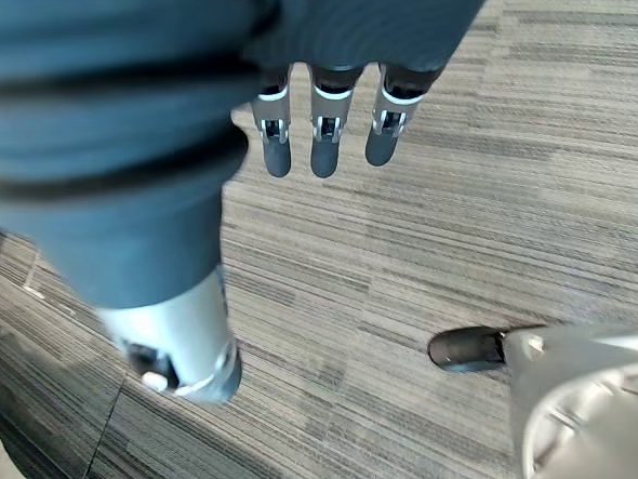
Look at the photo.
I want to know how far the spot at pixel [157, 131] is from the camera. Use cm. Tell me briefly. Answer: Estimated at 6.4 centimetres.
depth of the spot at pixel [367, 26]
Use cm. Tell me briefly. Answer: Looks like 6.4 centimetres.
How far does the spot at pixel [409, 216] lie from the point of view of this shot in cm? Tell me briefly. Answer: Somewhere near 59.8 centimetres.
